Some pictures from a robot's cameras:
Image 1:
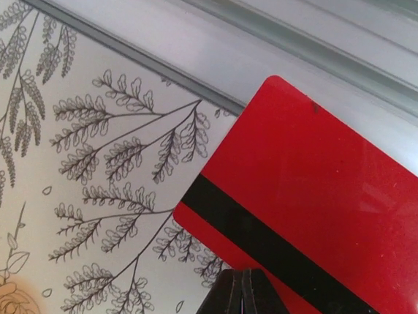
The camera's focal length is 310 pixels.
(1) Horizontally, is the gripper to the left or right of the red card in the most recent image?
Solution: left
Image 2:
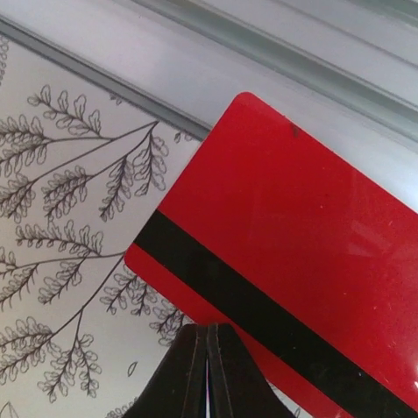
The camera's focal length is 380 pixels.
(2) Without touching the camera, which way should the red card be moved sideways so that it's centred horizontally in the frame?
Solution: left
